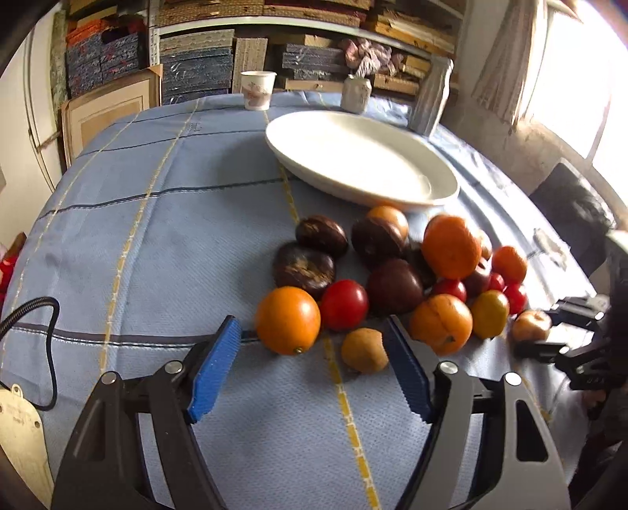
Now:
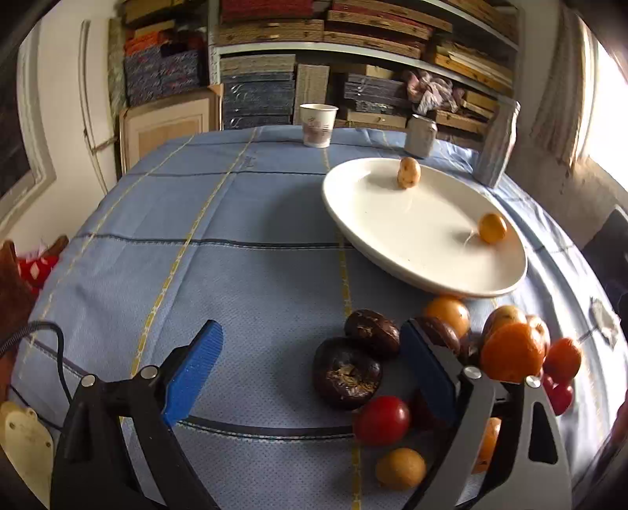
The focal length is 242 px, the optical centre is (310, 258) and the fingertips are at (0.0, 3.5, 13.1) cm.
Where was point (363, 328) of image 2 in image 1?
[309, 225]
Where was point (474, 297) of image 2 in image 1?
[410, 206]
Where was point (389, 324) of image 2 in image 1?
[332, 222]
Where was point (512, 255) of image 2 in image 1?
[443, 178]
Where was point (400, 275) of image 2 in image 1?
[341, 193]
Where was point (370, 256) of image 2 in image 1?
[312, 181]
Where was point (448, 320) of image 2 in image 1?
[388, 219]
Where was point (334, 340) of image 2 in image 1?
[288, 243]
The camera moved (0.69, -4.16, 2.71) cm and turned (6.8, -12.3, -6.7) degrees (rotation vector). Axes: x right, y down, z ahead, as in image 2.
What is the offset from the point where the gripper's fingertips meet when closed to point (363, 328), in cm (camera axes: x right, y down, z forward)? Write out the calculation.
Match in image 1: (309, 225)
Lens distortion: small
With the camera's turn undone = (309, 225) rotated by (-6.8, 12.3, 6.7) degrees = (364, 257)
Parallax in y = 257 - 328 = -71 px
Pixels from centre = 257 - 258 = -1 px
Depth = (focal length × move down - pixels from centre × move ahead) / parallax = (242 × (-4.16) - (-1) × 2.71) / (-71) = (-1006.72 - (-2.71)) / (-71) = -1004.01 / (-71) = 14.1 cm
Right of the camera ≈ 3.2 cm
Down from the camera ≈ 4.3 cm
Offset = (right, down, depth) - fingertips = (3.2, 4.3, 14.1) - (0.0, 3.5, 13.1) = (3.2, 0.8, 1.0) cm
If I closed now, would that point be between the fingertips? maybe
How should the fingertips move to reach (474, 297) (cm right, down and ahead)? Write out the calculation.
Match in image 1: (410, 206)
Lens distortion: too large to triangulate
Depth ≈ 15.1 cm
Right of the camera ≈ 12.4 cm
Down from the camera ≈ 2.9 cm
Offset = (right, down, depth) - fingertips = (12.4, 2.9, 15.1) - (0.0, 3.5, 13.1) = (12.4, -0.6, 2.0) cm
If I closed now, would that point be between the fingertips? no
